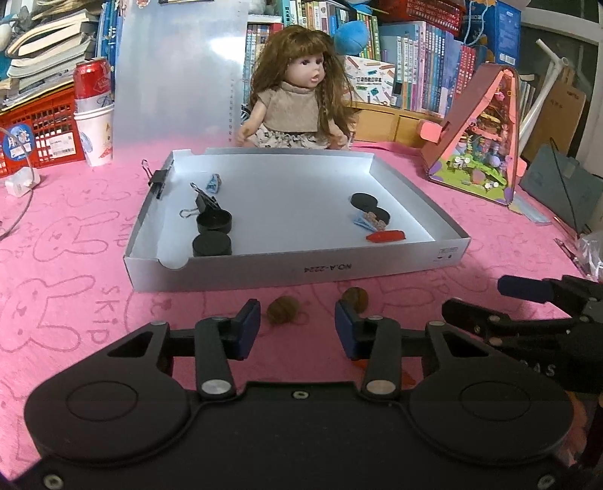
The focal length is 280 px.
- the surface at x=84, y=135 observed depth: 13.1 in
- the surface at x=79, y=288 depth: 6.9 in
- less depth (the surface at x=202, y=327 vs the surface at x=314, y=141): The surface at x=202, y=327
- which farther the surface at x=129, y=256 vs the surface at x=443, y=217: The surface at x=443, y=217
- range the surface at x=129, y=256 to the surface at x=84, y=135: 13.2 in
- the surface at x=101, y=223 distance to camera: 9.7 in
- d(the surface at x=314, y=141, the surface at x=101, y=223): 14.2 in
